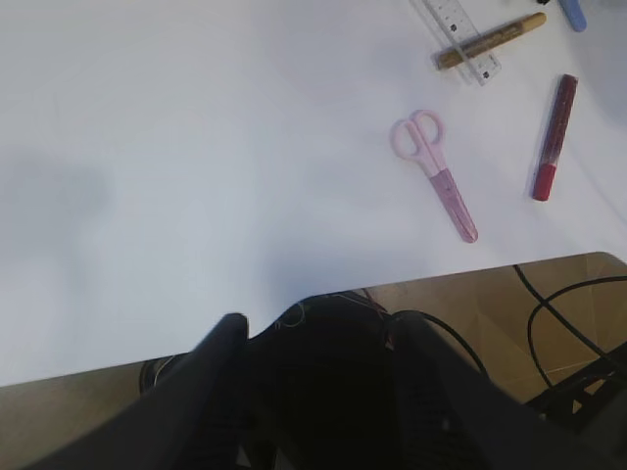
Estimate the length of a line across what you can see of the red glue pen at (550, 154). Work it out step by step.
Physical span ≈ 12.8 cm
Endpoints: (539, 199), (570, 76)
Apparent span = √((570 − 539)² + (199 − 76)²) = 127 px
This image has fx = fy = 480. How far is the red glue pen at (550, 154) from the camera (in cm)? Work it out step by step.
Distance = focal length × physical span ÷ apparent span = 480 × 12.8 ÷ 127 = 48.4 cm
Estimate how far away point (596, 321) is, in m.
1.52
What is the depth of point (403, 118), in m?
0.41
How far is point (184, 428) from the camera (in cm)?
7.1
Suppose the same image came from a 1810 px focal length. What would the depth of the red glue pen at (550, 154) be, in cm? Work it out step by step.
Distance = focal length × physical span ÷ apparent span = 1810 × 12.8 ÷ 127 = 182.4 cm
